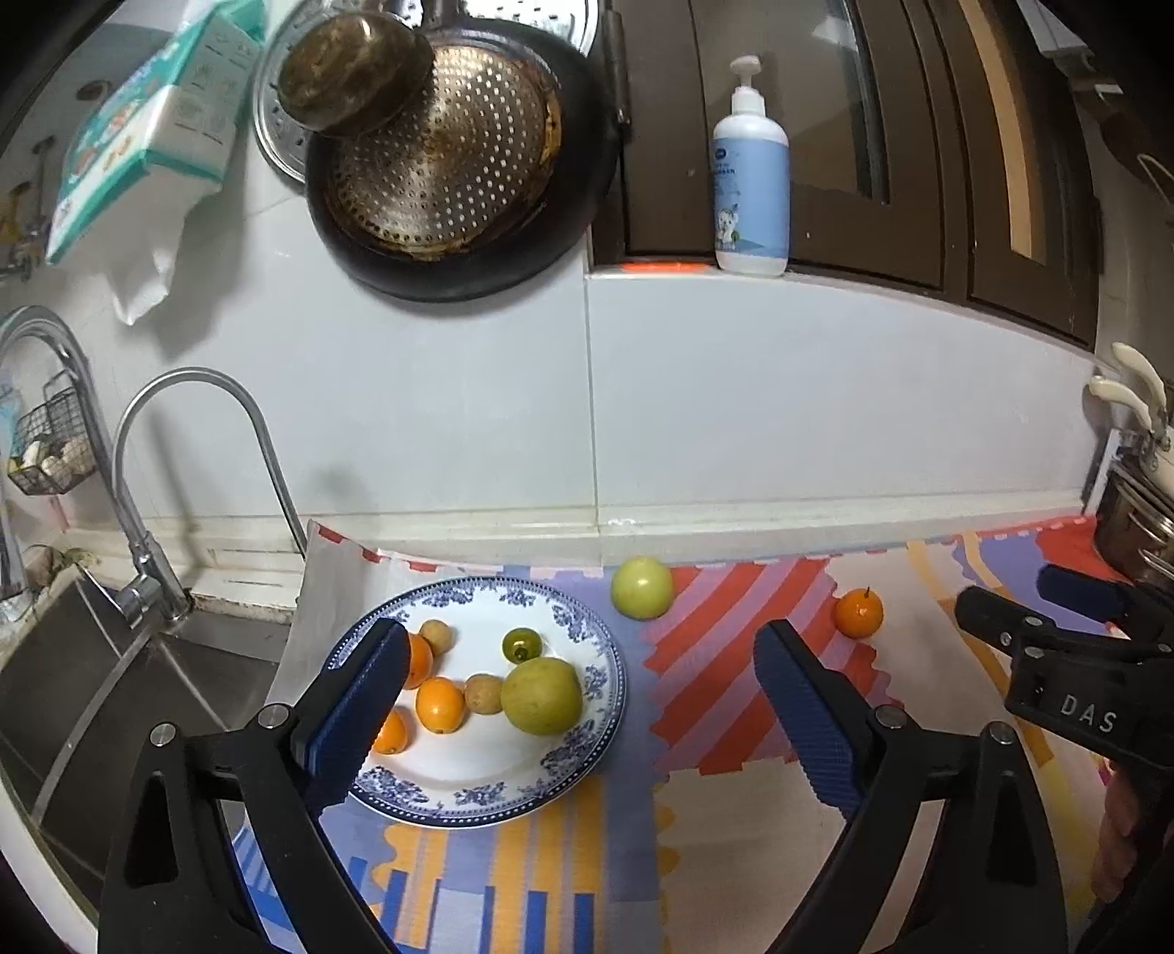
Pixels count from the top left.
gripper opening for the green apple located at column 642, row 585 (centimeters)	4.9
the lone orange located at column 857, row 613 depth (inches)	11.1
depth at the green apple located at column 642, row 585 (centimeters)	32.4
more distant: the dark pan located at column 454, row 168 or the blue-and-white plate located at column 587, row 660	blue-and-white plate
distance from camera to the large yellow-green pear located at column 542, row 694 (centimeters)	23.2
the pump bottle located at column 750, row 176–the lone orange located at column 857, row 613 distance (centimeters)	32.8
